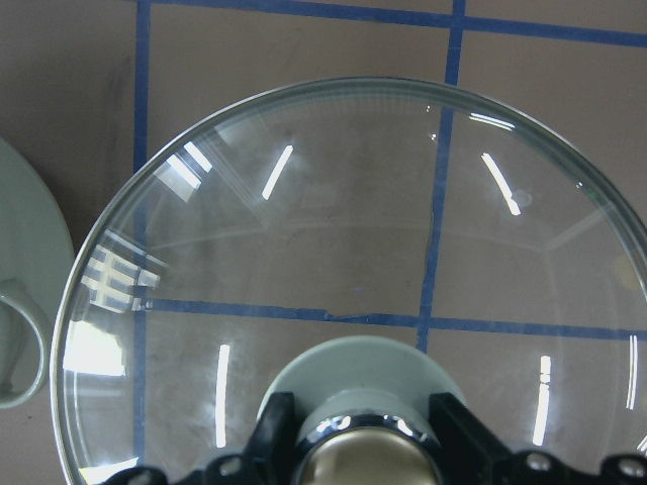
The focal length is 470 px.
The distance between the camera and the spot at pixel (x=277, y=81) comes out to 36cm.
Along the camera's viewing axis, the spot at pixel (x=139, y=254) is 23cm out.
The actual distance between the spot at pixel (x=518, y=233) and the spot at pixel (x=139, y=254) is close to 27cm.
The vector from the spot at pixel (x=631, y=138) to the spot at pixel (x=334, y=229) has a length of 25cm.
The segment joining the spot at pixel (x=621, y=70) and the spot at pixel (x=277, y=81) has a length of 27cm.
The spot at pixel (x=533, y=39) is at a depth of 36cm.
